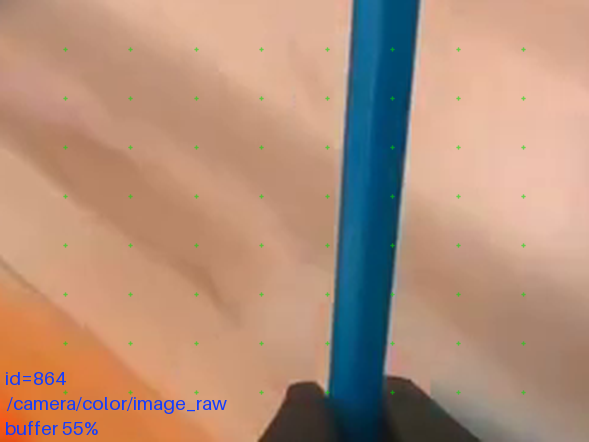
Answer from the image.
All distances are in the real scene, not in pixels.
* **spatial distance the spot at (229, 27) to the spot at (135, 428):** 19.3 cm
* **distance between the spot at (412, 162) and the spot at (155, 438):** 16.2 cm
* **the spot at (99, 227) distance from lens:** 37.3 cm
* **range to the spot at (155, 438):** 33.3 cm
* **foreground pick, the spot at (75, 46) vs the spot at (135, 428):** the spot at (135, 428)
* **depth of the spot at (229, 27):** 37.9 cm
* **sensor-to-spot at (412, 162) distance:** 33.0 cm
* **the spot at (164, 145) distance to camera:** 37.3 cm
